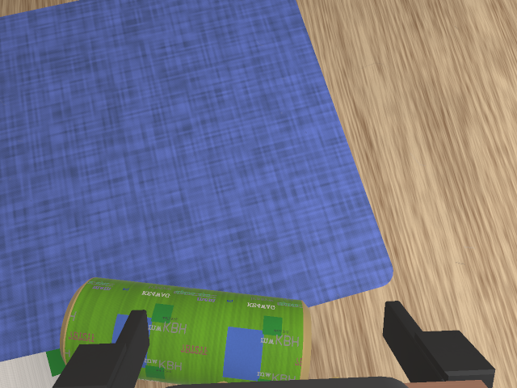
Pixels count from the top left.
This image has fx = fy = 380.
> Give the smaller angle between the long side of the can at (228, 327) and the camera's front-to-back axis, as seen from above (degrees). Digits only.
87
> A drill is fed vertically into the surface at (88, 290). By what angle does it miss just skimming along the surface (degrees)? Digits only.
46
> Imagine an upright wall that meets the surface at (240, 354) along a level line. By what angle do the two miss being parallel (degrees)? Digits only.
80
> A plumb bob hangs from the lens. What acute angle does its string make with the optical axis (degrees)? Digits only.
16
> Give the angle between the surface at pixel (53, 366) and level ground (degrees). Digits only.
90
